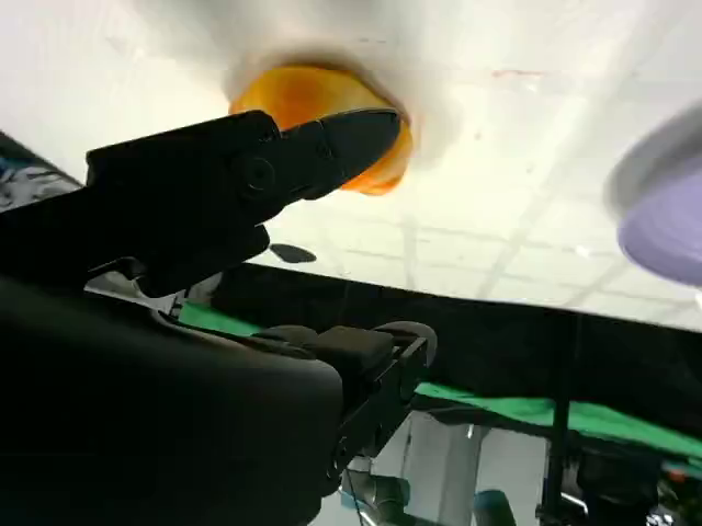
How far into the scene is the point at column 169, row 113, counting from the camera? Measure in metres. 0.273 m
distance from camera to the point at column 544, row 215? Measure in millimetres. 293 mm
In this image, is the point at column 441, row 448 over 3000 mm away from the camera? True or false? False
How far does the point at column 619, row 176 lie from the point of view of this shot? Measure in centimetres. 23.4 cm
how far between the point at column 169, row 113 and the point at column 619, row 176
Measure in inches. 10.6 in
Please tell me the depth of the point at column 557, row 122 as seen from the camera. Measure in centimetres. 20.4 cm
